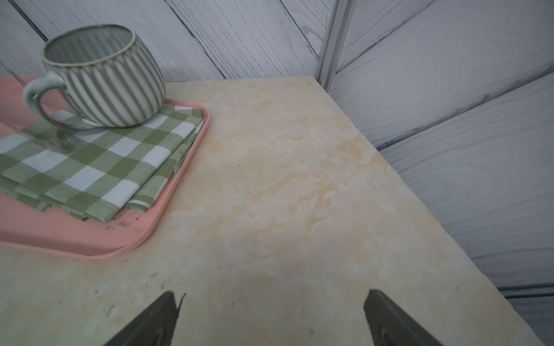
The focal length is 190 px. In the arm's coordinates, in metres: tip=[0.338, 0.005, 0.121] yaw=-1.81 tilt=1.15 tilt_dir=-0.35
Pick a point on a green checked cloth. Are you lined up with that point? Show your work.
Green checked cloth: at (118, 161)
Going straight down, the gripper lands at: (247, 314)
Error right in the picture ≈ -0.157 m
Error up in the picture ≈ 0.128 m
Picture right, in the arm's axes = (cos(yaw), sin(yaw)) = (cos(-1.81), sin(-1.81)) = (-0.237, -0.972)
Picture up, in the arm's axes = (-sin(yaw), cos(yaw)) = (0.972, -0.237)
Move = error right · picture right + error up · picture up = -0.157 · (-0.237, -0.972) + 0.128 · (0.972, -0.237) = (0.162, 0.122) m
Target = tip + move = (0.338, 0.005) + (0.162, 0.122) = (0.500, 0.127) m
Distance to move = √(0.162² + 0.122²) = 0.203 m
Lined up (within 0.02 m)? 0.203 ≥ 0.02, so no
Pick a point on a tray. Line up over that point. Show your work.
Tray: at (50, 232)
Going straight down, the gripper lands at: (247, 314)
Error right in the picture ≈ -0.175 m
Error up in the picture ≈ 0.049 m
Picture right, in the arm's axes = (cos(yaw), sin(yaw)) = (cos(-1.81), sin(-1.81)) = (-0.237, -0.972)
Picture up, in the arm's axes = (-sin(yaw), cos(yaw)) = (0.972, -0.237)
Move = error right · picture right + error up · picture up = -0.175 · (-0.237, -0.972) + 0.049 · (0.972, -0.237) = (0.089, 0.158) m
Target = tip + move = (0.338, 0.005) + (0.089, 0.158) = (0.427, 0.163) m
Distance to move = √(0.089² + 0.158²) = 0.181 m
Lined up to begin with (within 0.02 m)? 0.181 ≥ 0.02, so no
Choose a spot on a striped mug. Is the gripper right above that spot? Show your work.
Striped mug: at (101, 65)
Going straight down, the gripper lands at: (247, 314)
Error right in the picture ≈ -0.183 m
Error up in the picture ≈ 0.195 m
Picture right, in the arm's axes = (cos(yaw), sin(yaw)) = (cos(-1.81), sin(-1.81)) = (-0.237, -0.972)
Picture up, in the arm's axes = (-sin(yaw), cos(yaw)) = (0.972, -0.237)
Move = error right · picture right + error up · picture up = -0.183 · (-0.237, -0.972) + 0.195 · (0.972, -0.237) = (0.233, 0.132) m
Target = tip + move = (0.338, 0.005) + (0.233, 0.132) = (0.571, 0.137) m
Distance to move = √(0.233² + 0.132²) = 0.268 m
Lined up (within 0.02 m)? 0.268 ≥ 0.02, so no
